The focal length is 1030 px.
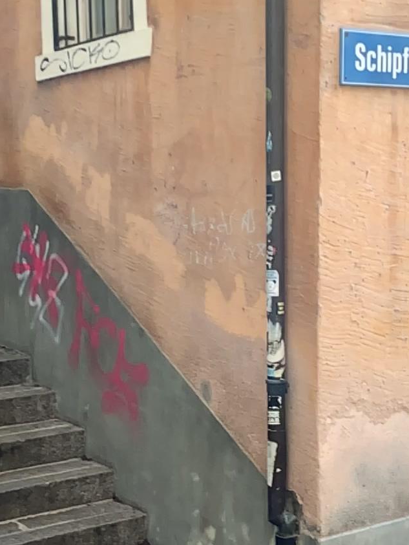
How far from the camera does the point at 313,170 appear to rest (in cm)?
412

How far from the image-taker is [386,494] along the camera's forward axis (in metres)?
4.44

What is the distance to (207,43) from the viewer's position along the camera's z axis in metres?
4.59

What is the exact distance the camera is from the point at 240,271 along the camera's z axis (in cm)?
448

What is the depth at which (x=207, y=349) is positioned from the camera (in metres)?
4.68

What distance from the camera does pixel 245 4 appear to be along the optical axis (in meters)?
4.37

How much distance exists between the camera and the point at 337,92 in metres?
4.17
